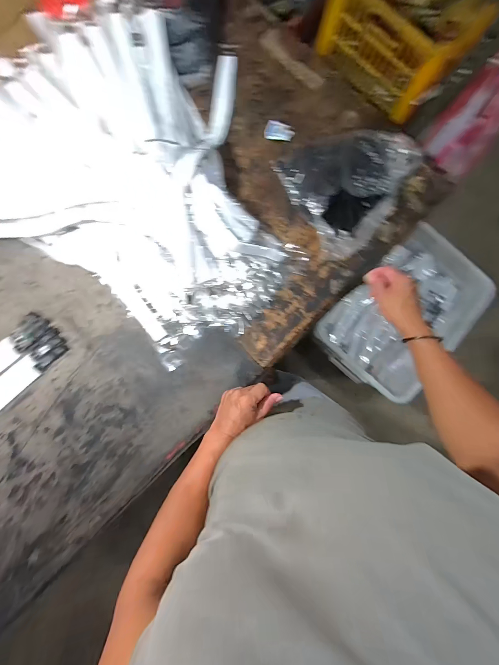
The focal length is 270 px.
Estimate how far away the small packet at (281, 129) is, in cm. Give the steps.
Endpoints: (264, 129), (294, 134)
Actual span ~ 6.9 cm
Span in the image = sqrt((294 - 264)**2 + (134 - 129)**2) = 30 px
Depth = focal length * actual span / span in the image = 270 * 6.9 / 30 = 62.1 cm
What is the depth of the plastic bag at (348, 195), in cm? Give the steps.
Endpoints: (304, 215), (413, 141)
Actual span ~ 28.2 cm
Span in the image = sqrt((413 - 304)**2 + (215 - 141)**2) = 132 px
Depth = focal length * actual span / span in the image = 270 * 28.2 / 132 = 57.7 cm
